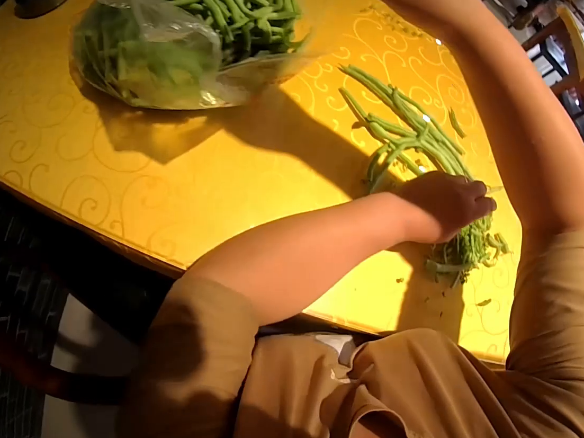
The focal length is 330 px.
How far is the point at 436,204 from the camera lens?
1.050 feet

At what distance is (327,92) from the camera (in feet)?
1.36

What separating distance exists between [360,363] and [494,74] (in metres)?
0.27

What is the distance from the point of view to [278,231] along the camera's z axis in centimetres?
30.1

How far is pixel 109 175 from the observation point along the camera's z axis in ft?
1.03

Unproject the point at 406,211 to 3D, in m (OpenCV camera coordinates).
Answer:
(0.118, -0.009, 0.321)

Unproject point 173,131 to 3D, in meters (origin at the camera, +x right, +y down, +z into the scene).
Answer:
(-0.137, -0.100, 0.347)

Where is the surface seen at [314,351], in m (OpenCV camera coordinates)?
(0.019, 0.122, 0.282)

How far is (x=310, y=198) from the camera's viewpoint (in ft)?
1.21

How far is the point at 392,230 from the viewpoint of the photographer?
12.65 inches

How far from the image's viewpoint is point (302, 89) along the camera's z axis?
407 millimetres

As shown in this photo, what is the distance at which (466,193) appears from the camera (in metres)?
0.31

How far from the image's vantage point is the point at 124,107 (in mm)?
333
